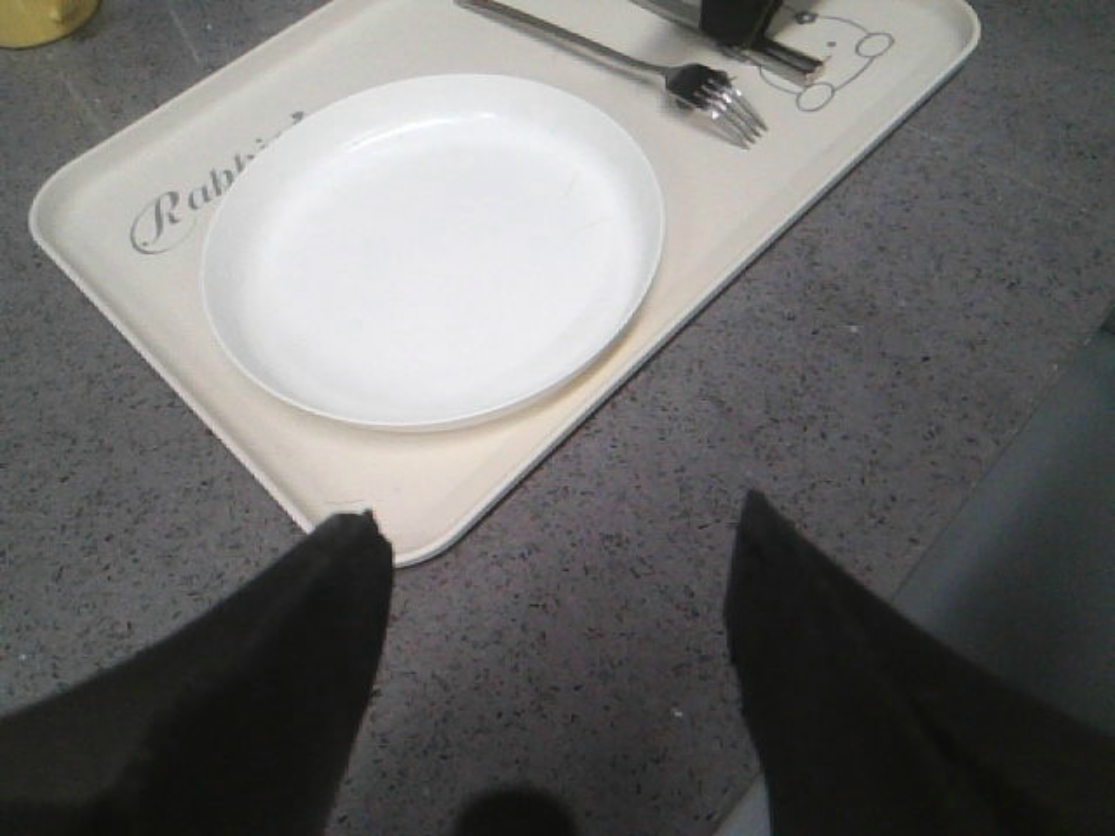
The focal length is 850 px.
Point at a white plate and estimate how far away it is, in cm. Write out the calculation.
Position in the image: (443, 242)
Edges: (204, 251), (659, 251)
Apparent span = 659 - 204 = 455 px
Physical span ≈ 18.2 cm
Depth = focal length · physical span / apparent span = 850 · 18.2 / 455 = 34.0 cm
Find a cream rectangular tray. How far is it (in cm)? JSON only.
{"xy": [122, 216], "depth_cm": 38.7}
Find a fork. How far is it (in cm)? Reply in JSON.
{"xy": [702, 87], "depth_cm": 38.1}
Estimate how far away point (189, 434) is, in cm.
32.3
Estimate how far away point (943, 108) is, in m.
0.38
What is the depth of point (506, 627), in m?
0.27
